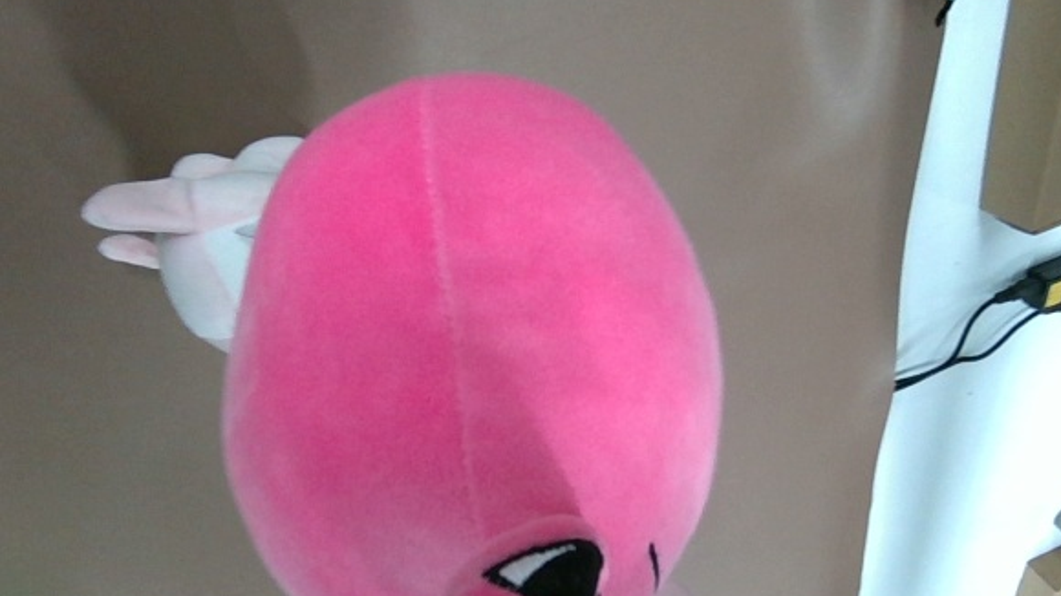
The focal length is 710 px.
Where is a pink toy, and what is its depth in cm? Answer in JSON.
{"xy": [472, 399], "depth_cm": 14.7}
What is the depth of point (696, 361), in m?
0.177
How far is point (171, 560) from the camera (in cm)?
60.1
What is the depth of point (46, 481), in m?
0.524
